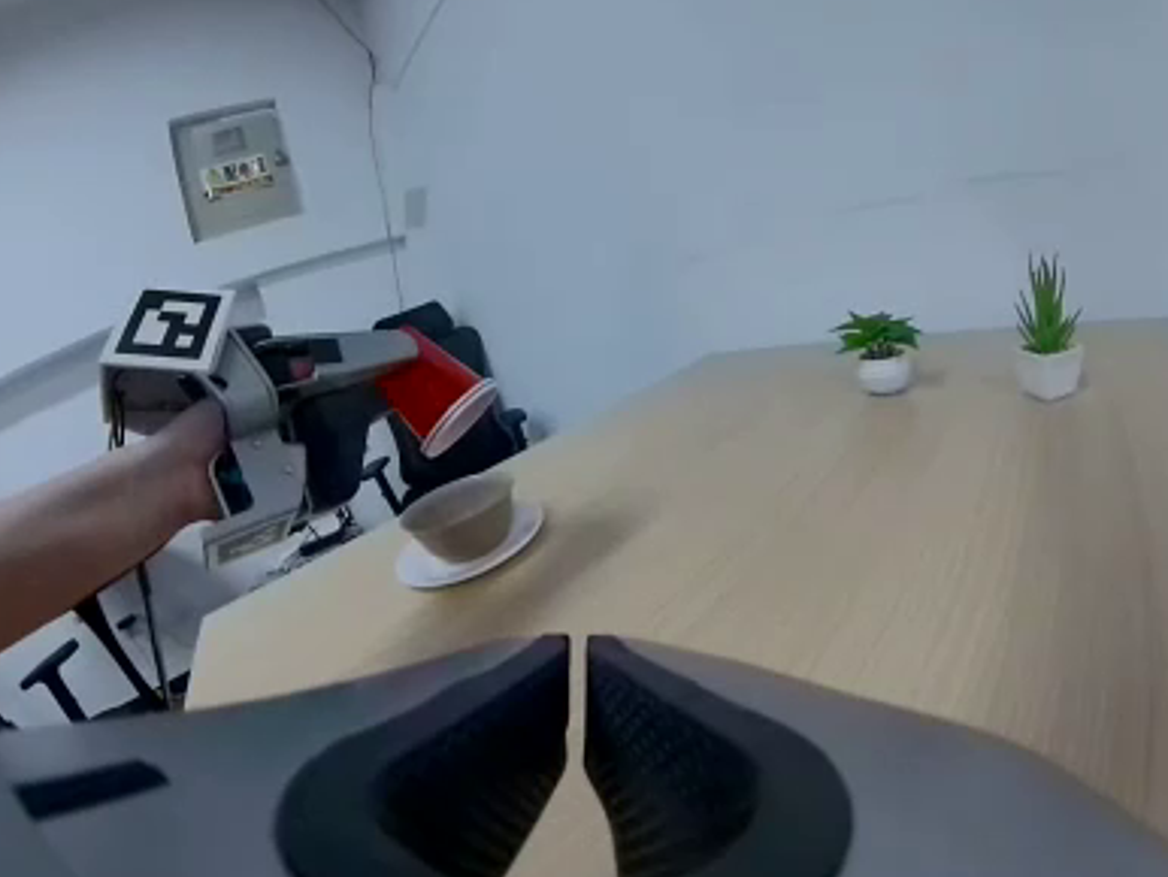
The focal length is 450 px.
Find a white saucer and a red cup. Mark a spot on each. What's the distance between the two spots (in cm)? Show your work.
White saucer: pixel (422, 573), depth ~ 39.8 cm
Red cup: pixel (437, 394), depth ~ 30.1 cm
Gap across the image ~ 16.6 cm
Depth gap = 39.8 - 30.1 = 9.7 cm
Distance = sqrt(gap across the image**2 + depth gap**2) = sqrt(16.6**2 + 9.7**2) = 19.2 cm
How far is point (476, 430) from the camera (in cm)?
184.4
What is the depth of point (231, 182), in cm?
144.4
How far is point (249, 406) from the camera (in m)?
0.216
